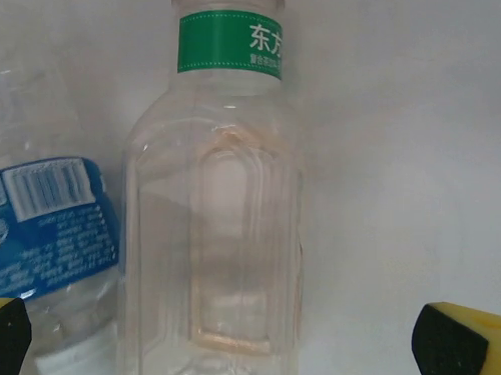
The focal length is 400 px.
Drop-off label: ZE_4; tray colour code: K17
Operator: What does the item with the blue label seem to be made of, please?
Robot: It seems to be made of clear plastic.
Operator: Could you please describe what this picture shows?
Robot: Two clear, empty-looking bottles, one with a green band around its neck and one with a blue label, lie side by side on a pale surface, with dark and yellow gripper tips at the lower corners.
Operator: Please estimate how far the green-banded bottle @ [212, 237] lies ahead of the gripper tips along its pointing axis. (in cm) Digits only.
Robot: 4.0
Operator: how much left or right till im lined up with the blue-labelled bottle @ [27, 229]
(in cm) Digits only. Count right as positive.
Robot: -6.5
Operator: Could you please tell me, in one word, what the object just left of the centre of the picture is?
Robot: Bottle
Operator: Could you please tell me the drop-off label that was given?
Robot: The label is ZE_4.
